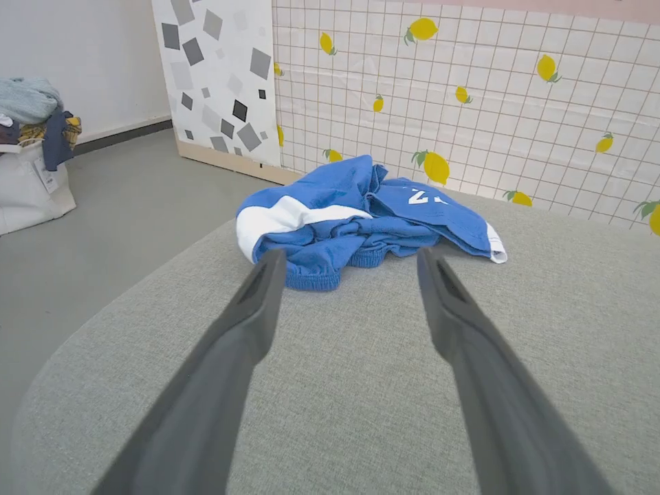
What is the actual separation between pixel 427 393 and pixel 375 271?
127 mm

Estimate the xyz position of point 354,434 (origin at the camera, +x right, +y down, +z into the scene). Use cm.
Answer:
(1.5, 11.7, 21.2)

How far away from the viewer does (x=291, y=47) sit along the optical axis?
99.6 cm

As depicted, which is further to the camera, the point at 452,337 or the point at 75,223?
the point at 75,223

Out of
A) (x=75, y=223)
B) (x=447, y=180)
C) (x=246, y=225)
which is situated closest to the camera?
(x=246, y=225)

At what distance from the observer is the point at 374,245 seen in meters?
0.320

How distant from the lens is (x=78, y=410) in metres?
0.237

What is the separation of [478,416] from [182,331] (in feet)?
0.862

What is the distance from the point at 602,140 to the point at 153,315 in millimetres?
986

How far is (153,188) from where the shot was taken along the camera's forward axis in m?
1.303

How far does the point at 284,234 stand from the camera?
299 mm

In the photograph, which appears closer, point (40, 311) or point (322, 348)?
point (322, 348)

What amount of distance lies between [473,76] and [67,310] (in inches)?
45.31

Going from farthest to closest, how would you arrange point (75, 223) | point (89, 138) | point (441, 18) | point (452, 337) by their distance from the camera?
1. point (89, 138)
2. point (75, 223)
3. point (441, 18)
4. point (452, 337)

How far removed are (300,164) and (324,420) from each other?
107.5 centimetres

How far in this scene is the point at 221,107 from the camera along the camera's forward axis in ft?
4.063

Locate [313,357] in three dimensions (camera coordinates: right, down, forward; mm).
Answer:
(-12, 82, 252)

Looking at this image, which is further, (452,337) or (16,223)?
(16,223)

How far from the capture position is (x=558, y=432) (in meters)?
0.053

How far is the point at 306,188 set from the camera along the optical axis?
34.6 centimetres

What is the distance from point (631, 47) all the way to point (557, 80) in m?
0.147

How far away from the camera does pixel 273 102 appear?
3.693 feet

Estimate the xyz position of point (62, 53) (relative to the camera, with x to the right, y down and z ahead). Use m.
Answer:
(-1.078, -0.783, 1.295)
